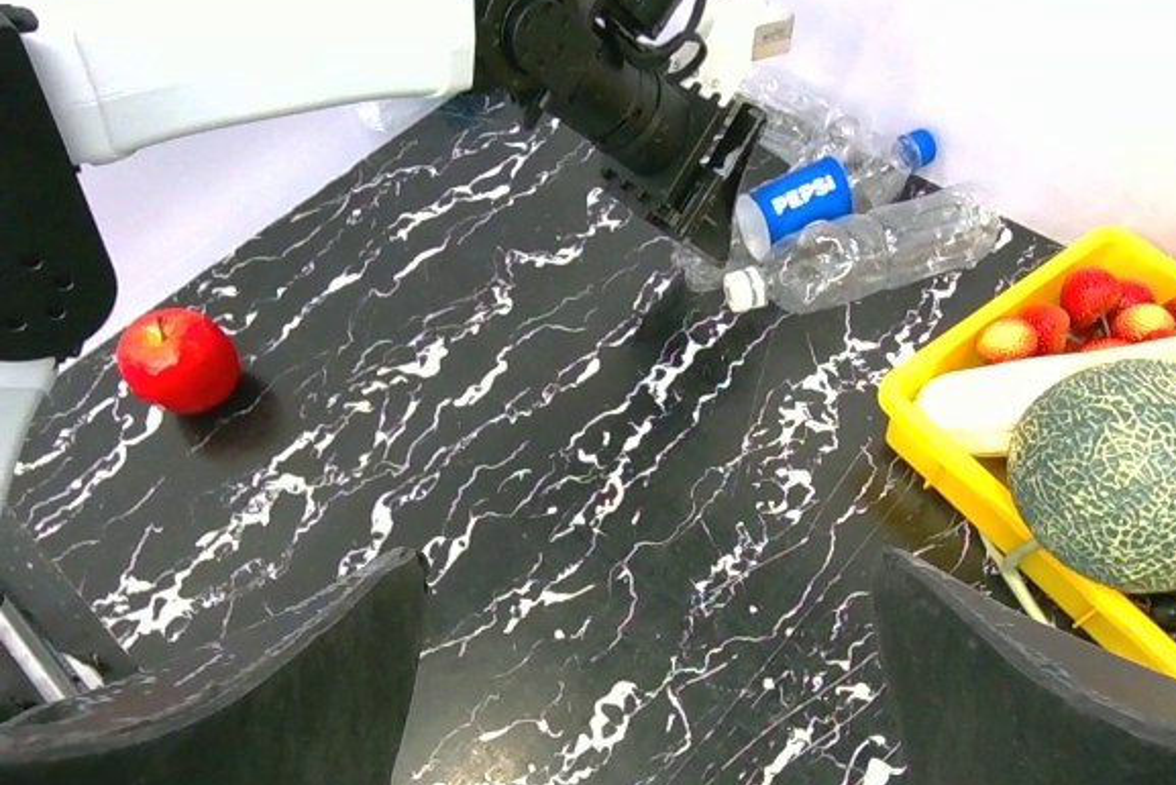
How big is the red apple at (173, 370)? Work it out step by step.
Real span ~ 7.4 cm
Endpoints: (160, 404), (198, 312)
Span in the image = sqrt((198 - 160)**2 + (404 - 312)**2) = 100 px
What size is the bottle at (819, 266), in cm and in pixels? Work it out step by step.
Real span ~ 22.5 cm
Endpoints: (725, 295), (995, 214)
Span in the image = sqrt((995 - 725)**2 + (295 - 214)**2) = 282 px
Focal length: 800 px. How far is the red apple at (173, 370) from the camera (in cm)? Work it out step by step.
Depth = focal length * real span / span in the image = 800 * 7.4 / 100 = 59.2 cm
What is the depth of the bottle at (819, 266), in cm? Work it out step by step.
Depth = focal length * real span / span in the image = 800 * 22.5 / 282 = 63.8 cm
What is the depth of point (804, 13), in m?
0.668
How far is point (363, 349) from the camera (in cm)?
64.3
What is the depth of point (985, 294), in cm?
63.5
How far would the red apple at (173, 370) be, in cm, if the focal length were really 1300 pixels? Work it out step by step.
Depth = focal length * real span / span in the image = 1300 * 7.4 / 100 = 96.2 cm
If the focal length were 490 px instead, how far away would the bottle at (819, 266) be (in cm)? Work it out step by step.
Depth = focal length * real span / span in the image = 490 * 22.5 / 282 = 39.1 cm
